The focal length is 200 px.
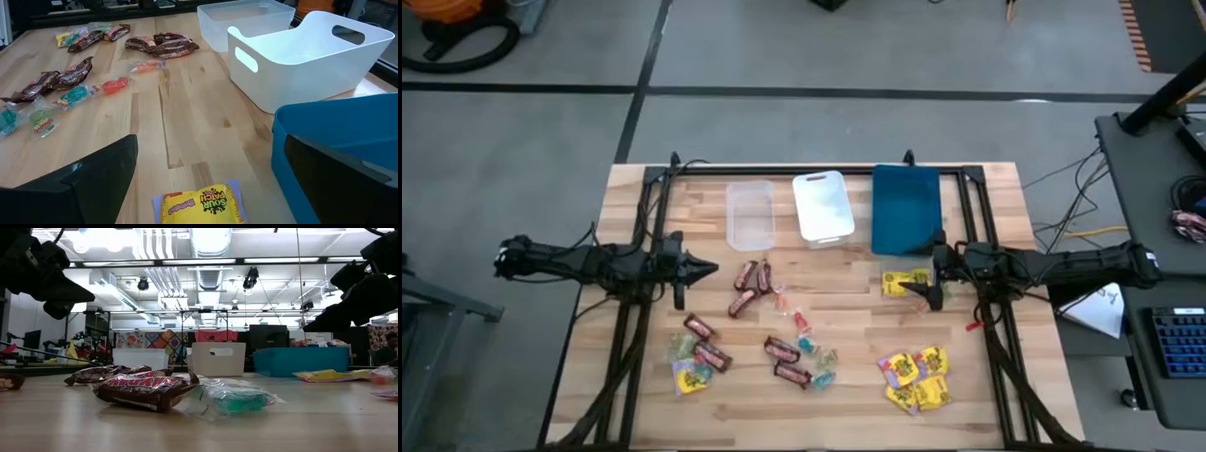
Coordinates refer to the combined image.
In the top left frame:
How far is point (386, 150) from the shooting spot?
216mm

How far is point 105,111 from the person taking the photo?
0.897 feet

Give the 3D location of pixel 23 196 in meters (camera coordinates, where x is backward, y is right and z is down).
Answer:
(-0.042, -0.037, 0.018)

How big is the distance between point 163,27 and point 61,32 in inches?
9.71

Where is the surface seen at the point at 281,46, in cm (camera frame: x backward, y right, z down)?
(-36.6, 15.0, -11.7)

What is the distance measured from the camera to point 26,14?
0.572 metres

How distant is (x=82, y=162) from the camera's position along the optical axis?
71mm

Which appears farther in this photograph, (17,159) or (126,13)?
(126,13)

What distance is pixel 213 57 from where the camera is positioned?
36.7cm

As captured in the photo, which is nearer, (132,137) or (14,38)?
(132,137)

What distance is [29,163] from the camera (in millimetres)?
216

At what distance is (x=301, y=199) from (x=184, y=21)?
1.604 feet

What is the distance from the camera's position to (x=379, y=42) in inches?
9.86

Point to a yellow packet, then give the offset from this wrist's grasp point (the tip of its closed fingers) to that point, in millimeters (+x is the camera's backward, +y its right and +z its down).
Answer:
(200, 203), offset (-67, -9, 62)

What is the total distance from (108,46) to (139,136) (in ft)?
0.867

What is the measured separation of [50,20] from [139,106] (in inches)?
19.53

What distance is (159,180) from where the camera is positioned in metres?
0.199

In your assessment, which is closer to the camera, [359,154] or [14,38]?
[359,154]
